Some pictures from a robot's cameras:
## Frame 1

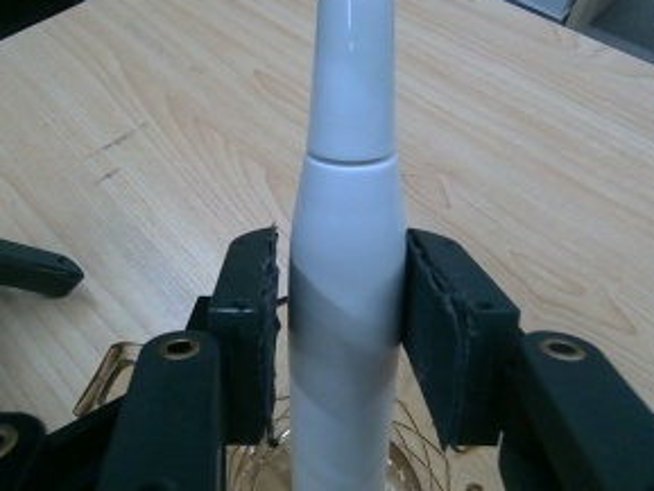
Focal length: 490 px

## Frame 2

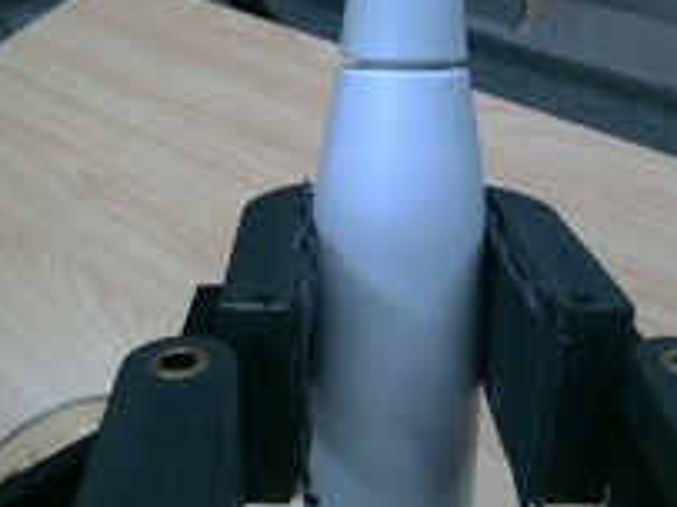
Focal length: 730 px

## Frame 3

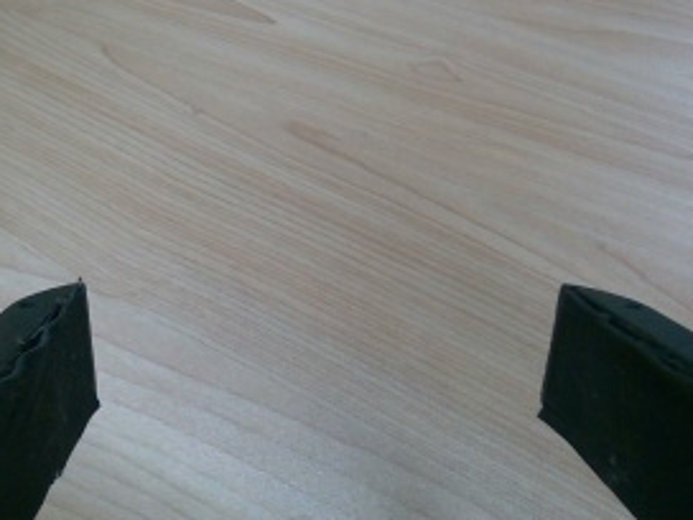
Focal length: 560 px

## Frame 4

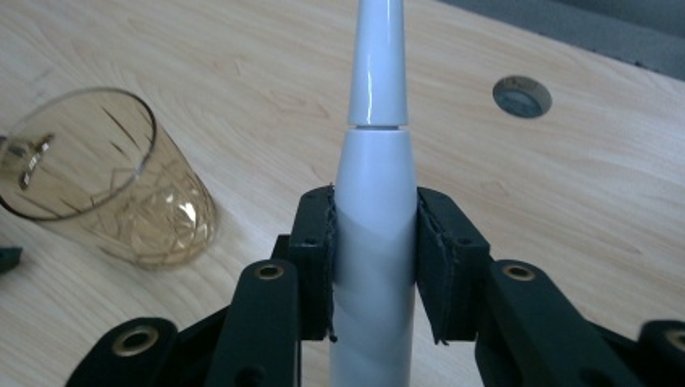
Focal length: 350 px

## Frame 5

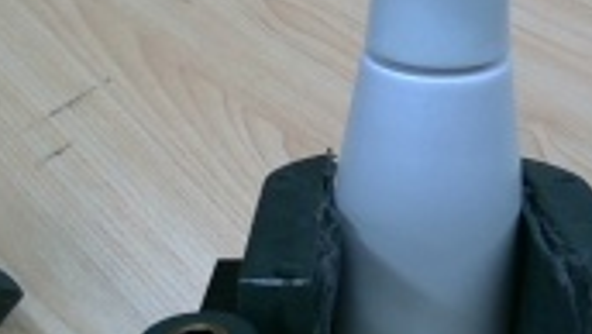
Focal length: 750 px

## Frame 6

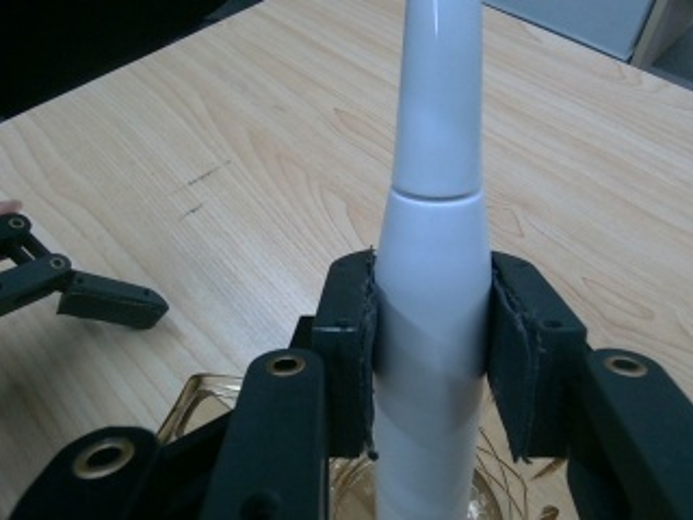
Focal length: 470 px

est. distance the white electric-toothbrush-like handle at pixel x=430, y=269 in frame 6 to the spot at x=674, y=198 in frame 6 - 24.4 centimeters
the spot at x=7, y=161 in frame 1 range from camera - 27.0 centimeters
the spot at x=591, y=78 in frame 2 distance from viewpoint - 135.1 centimeters
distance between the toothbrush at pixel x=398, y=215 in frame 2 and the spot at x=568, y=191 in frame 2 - 33.4 centimeters
